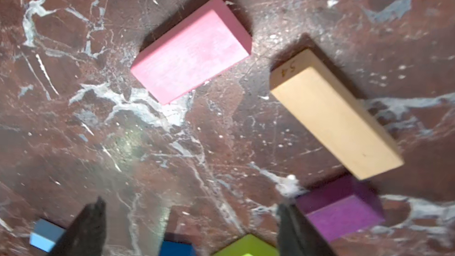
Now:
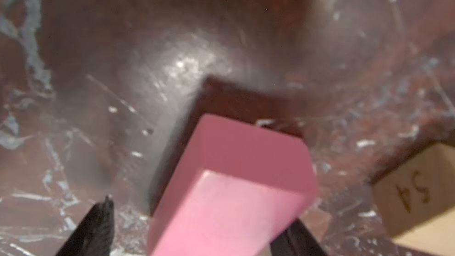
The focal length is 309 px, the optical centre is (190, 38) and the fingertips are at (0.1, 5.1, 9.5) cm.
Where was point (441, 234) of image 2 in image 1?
[293, 91]
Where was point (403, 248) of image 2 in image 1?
[278, 137]
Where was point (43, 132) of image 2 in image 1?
out of view
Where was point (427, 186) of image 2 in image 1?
[295, 65]
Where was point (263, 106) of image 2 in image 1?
out of view
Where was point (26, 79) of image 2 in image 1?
out of view
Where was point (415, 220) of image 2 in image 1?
[284, 80]
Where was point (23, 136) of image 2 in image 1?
out of view
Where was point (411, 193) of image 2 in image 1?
[287, 70]
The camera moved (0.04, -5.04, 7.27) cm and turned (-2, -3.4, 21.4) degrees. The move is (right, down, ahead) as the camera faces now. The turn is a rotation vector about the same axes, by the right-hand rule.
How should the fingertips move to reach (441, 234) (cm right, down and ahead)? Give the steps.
In image 1: (293, 91)
Lens distortion: small
Corrected for the turn = (293, 91) rotated by (2, 3.4, -21.4) degrees = (324, 36)
Shift in y = 36 - 234 = -198 px
Pixels from centre = 36 - 38 = -2 px
Depth = (focal length × move down - pixels from centre × move ahead) / shift = (309 × (-5.04) - (-2) × 7.27) / (-198) = (-1557.36 - (-14.54)) / (-198) = -1542.82 / (-198) = 7.8 cm
Right of the camera ≈ 6.4 cm
Down from the camera ≈ 4.7 cm
From the fingertips = (right, down, depth) - fingertips = (6.4, 4.7, 7.8) - (0.1, 5.1, 9.5) = (6.3, -0.4, -1.7) cm
Between the fingers? no
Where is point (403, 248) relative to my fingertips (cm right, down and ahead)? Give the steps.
In image 1: (278, 137)
Lens distortion: small
Corrected for the turn = (278, 137) rotated by (2, 3.4, -21.4) degrees = (326, 85)
Shift in y = 85 - 248 = -163 px
Pixels from centre = 85 - 38 = 47 px
Depth = (focal length × move down - pixels from centre × move ahead) / shift = (309 × (-5.04) - 47 × 7.27) / (-163) = (-1557.36 - 341.69) / (-163) = -1899.05 / (-163) = 11.7 cm
Right of the camera ≈ 8.1 cm
Down from the camera ≈ 7.5 cm
From the fingertips = (right, down, depth) - fingertips = (8.1, 7.5, 11.7) - (0.1, 5.1, 9.5) = (8.0, 2.4, 2.2) cm
Between the fingers? no
